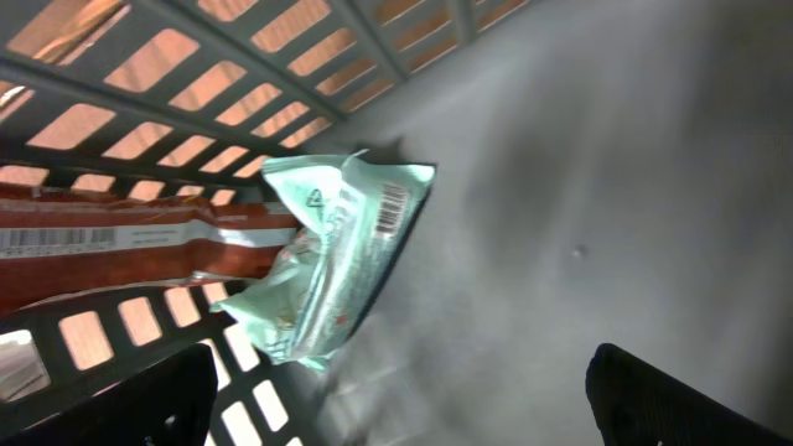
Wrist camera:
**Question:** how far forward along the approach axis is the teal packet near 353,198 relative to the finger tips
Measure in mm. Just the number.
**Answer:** 97

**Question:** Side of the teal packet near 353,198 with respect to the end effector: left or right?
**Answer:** left

